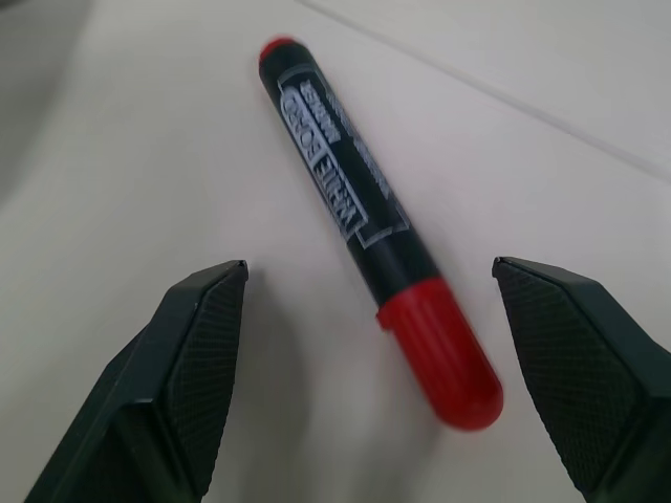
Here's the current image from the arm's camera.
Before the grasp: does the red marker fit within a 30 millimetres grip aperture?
Yes.

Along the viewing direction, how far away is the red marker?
Around 110 millimetres.

